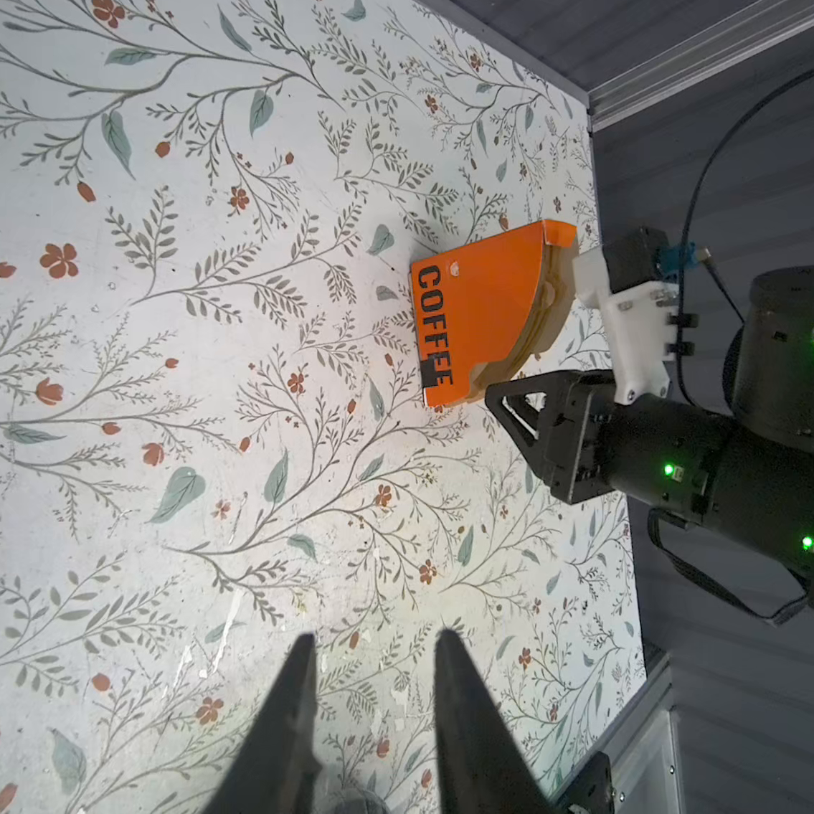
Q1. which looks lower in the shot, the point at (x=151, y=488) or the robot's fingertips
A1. the robot's fingertips

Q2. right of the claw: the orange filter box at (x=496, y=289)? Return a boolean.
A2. true

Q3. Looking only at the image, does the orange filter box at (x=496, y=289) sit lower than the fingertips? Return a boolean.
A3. false

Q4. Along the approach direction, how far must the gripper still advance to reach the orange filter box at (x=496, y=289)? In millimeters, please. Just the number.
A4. 265

